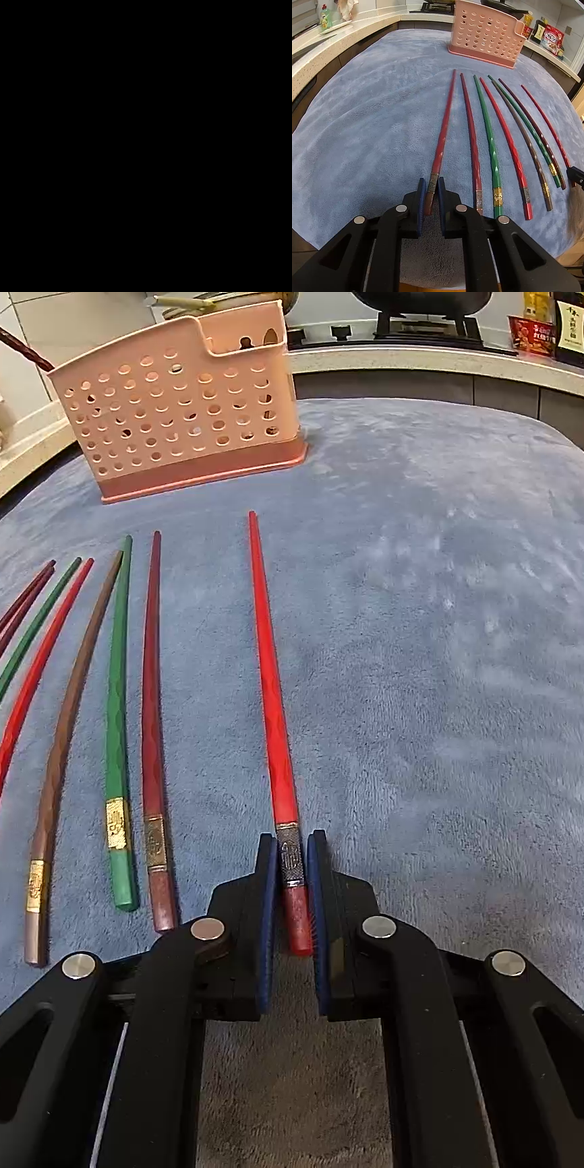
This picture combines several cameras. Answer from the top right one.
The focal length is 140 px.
In camera coordinates, the blue cloth @ (x=363, y=135) has a depth of 14.1 cm.
The camera sees the cloth-covered counter @ (x=385, y=112) at a depth of 16.0 cm.
The pink holder @ (x=484, y=34) appears at a camera distance of 22.1 cm.
